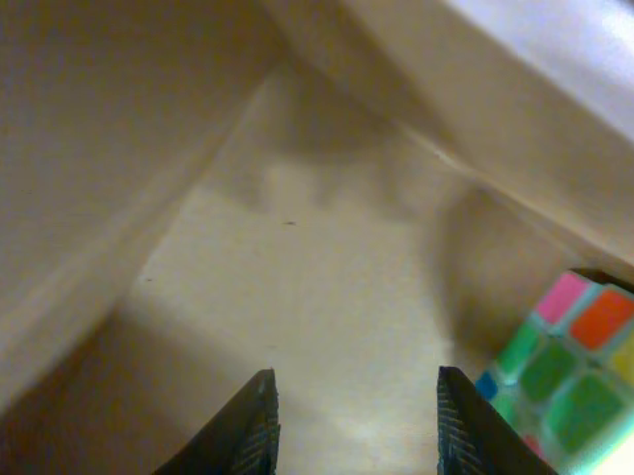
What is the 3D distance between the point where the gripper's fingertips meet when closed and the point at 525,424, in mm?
46

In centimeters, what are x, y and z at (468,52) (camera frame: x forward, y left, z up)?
(11.9, -4.3, 5.3)

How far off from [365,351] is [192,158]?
8.4 centimetres

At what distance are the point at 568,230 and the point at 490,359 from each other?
4.7cm

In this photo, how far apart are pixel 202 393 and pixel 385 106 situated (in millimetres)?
114

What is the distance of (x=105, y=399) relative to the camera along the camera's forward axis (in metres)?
0.156

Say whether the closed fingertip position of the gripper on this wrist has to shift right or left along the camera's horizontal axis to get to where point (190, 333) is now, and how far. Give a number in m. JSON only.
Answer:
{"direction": "left", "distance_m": 0.049}

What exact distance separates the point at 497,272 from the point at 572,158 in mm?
40

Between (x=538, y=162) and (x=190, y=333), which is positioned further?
(x=190, y=333)

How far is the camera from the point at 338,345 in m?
0.141

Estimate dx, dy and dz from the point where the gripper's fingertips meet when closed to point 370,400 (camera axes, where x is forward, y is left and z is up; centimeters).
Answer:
(4.8, -1.2, -2.0)

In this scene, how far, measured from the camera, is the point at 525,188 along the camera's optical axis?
124mm

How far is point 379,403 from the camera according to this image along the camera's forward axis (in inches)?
5.60

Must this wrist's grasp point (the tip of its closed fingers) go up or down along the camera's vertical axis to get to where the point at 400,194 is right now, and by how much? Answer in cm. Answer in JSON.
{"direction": "up", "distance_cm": 4.8}

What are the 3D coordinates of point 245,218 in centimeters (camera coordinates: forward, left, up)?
(14.0, 2.3, 0.6)

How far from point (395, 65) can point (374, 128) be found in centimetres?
1.9

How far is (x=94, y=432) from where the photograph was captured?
0.159 metres

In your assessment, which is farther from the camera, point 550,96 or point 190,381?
point 190,381

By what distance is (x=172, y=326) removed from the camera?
14.9cm

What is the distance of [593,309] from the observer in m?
0.105

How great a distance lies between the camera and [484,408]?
0.236 feet

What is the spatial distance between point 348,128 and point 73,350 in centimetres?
12.0

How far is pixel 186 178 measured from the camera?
14.1cm

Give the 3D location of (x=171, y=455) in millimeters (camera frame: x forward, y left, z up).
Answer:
(156, 52, -78)
